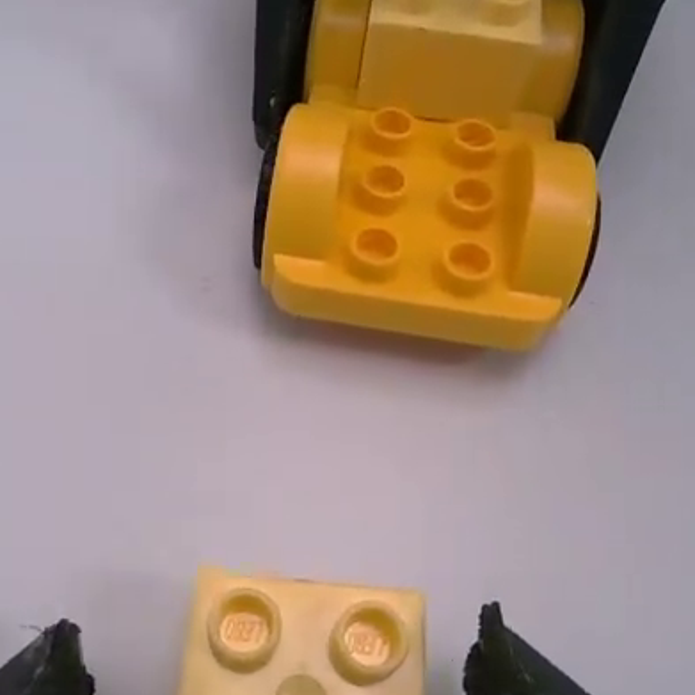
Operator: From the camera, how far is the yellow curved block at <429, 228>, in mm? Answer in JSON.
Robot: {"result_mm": 126}
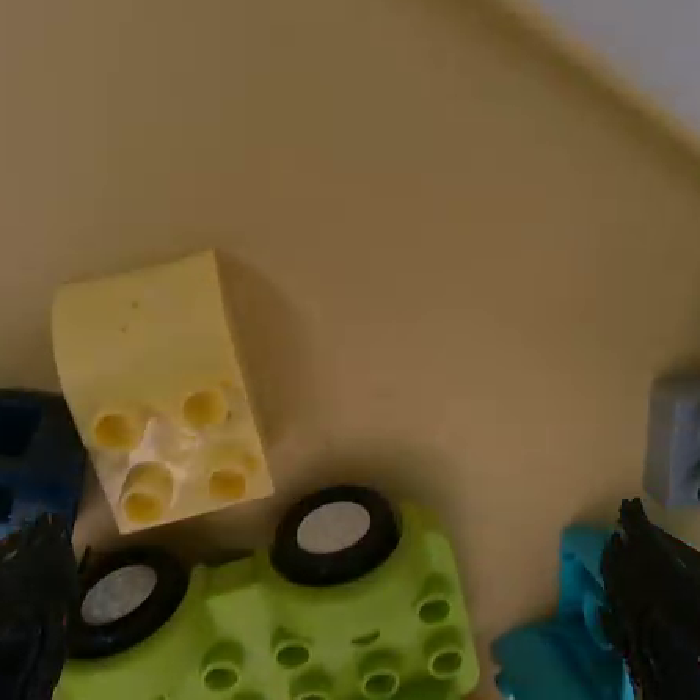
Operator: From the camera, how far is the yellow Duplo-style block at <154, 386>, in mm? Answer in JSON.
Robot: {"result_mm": 118}
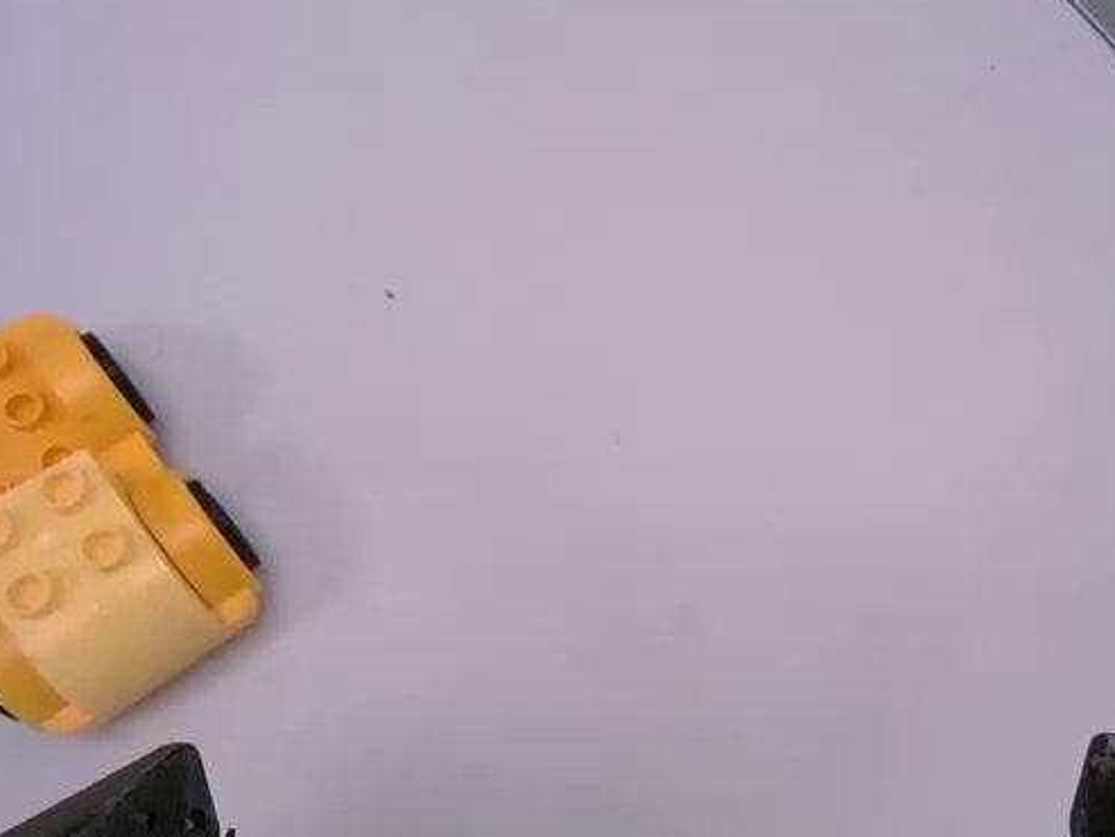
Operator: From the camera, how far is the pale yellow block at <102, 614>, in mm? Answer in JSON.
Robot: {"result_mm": 186}
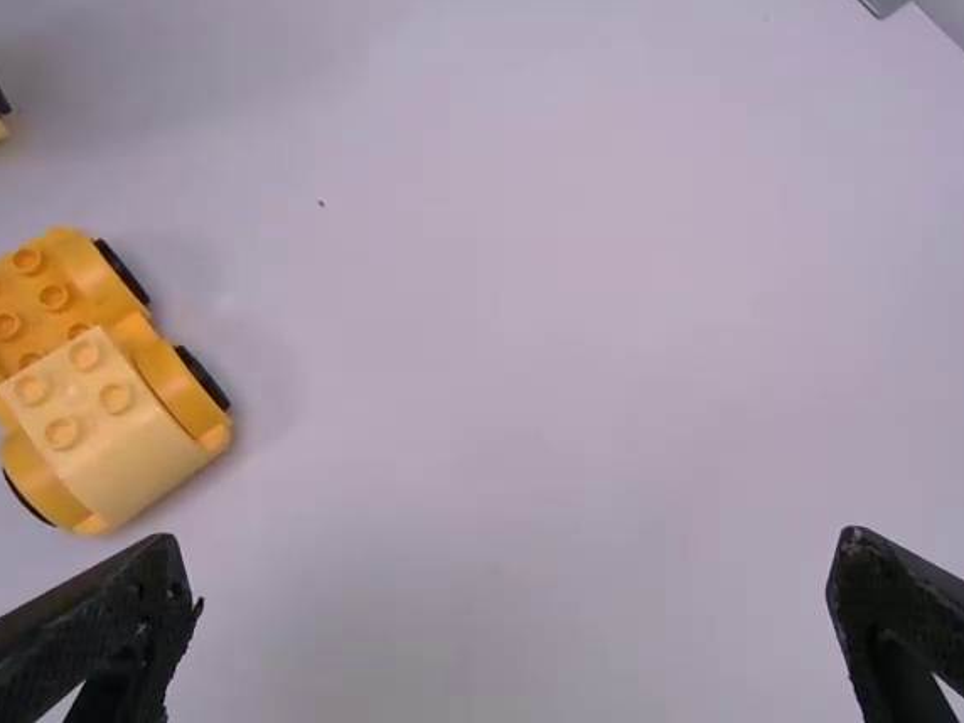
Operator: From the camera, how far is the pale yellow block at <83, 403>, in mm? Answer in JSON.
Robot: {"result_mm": 187}
